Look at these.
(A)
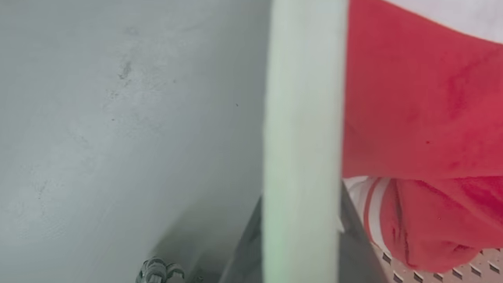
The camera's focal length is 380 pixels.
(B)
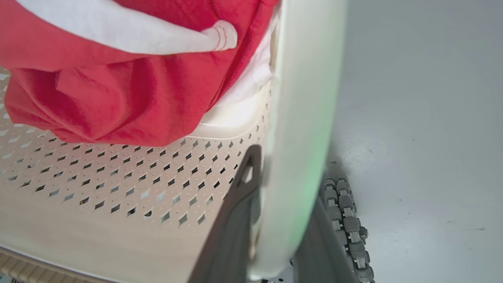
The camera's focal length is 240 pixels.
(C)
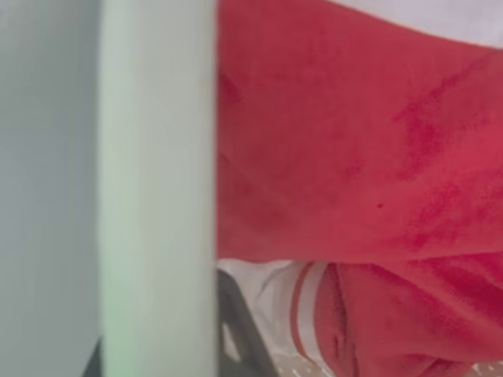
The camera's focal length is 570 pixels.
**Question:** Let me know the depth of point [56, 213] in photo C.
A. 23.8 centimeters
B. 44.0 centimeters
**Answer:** A. 23.8 centimeters

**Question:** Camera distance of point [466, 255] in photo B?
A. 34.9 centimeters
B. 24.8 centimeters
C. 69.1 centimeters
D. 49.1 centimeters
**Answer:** D. 49.1 centimeters

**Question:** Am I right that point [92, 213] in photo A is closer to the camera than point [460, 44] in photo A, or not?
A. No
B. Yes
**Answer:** A. No

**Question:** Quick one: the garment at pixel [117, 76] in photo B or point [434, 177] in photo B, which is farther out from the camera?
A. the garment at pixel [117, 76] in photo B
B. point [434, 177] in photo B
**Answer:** B. point [434, 177] in photo B

